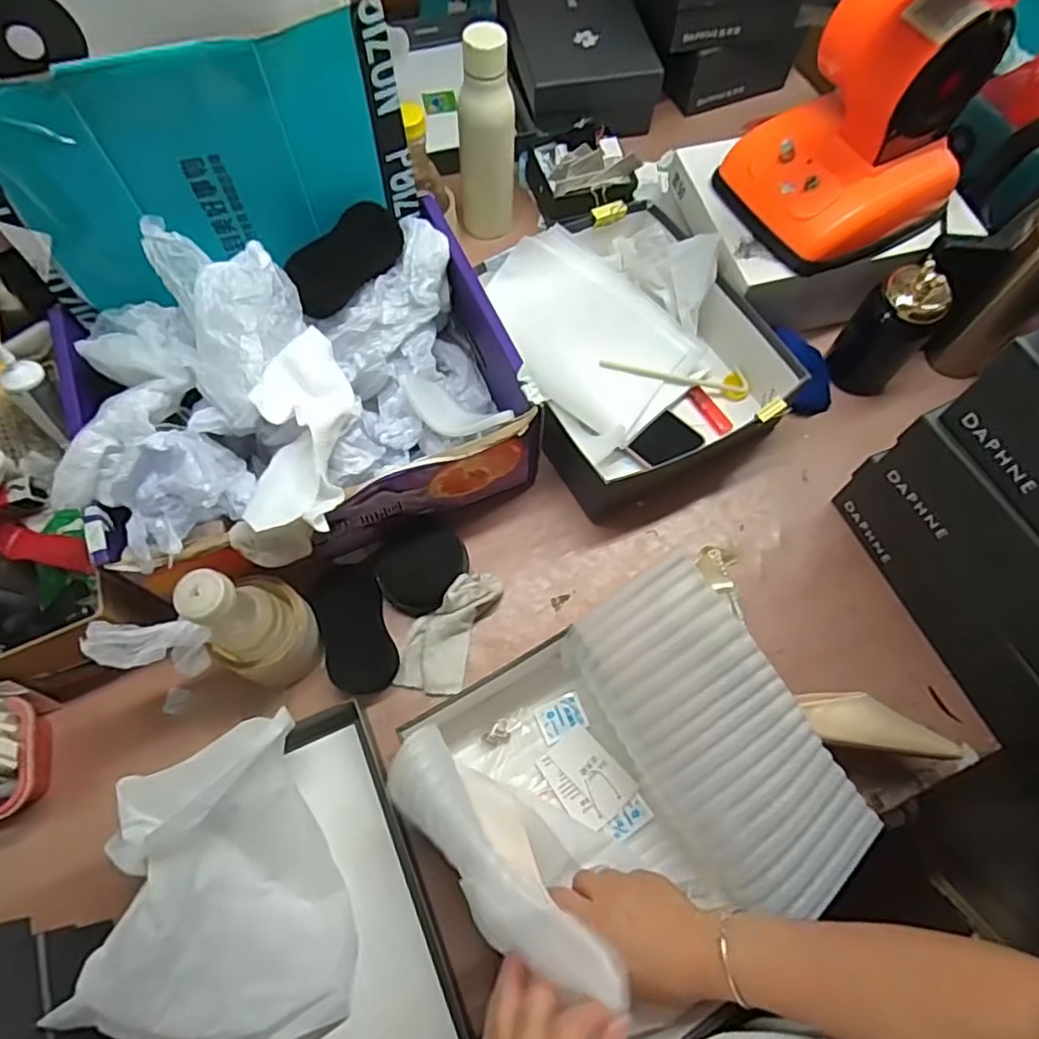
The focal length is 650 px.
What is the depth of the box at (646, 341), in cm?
72.4
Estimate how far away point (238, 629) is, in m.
0.526
